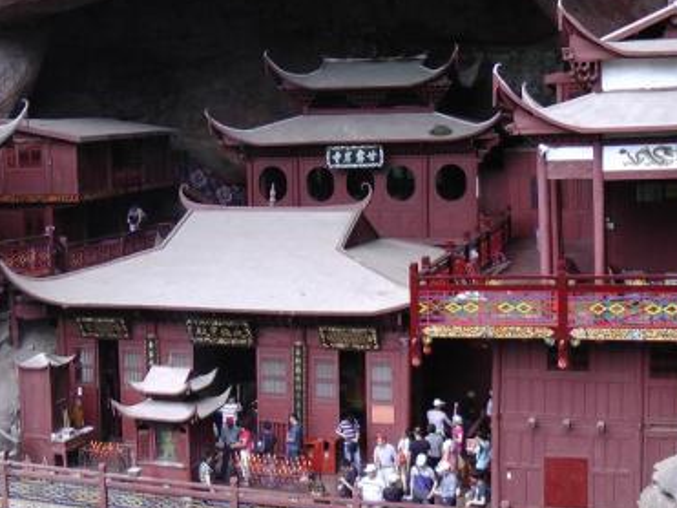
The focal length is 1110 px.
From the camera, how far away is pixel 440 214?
29770 millimetres

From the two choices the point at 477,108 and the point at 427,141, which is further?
the point at 477,108

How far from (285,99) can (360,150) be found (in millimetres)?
6817

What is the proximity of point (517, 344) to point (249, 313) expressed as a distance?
5589 mm

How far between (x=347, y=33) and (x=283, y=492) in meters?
18.8

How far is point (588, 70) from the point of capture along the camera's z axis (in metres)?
20.7

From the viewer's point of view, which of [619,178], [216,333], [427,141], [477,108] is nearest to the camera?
[619,178]

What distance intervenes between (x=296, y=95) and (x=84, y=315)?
1020 cm

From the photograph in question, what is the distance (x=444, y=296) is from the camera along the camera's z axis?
18.8 meters

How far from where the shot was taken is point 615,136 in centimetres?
1893

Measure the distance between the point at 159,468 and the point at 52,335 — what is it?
607cm

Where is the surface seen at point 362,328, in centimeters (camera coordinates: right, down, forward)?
(46, 144, 2165)

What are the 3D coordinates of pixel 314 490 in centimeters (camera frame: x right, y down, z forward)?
(-44, 433, 2037)

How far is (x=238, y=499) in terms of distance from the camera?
19425mm

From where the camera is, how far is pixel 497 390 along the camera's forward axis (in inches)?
765

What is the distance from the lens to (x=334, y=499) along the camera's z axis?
19138mm

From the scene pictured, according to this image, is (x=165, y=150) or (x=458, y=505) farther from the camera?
(x=165, y=150)

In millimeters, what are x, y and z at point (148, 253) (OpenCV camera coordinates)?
(-4231, -21, 24644)

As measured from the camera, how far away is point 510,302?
18381mm

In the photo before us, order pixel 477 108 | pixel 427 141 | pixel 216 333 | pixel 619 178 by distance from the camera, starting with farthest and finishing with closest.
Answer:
1. pixel 477 108
2. pixel 427 141
3. pixel 216 333
4. pixel 619 178

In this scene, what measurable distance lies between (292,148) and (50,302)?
31.0 ft

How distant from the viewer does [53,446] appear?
71.2 feet

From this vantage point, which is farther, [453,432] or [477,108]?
[477,108]
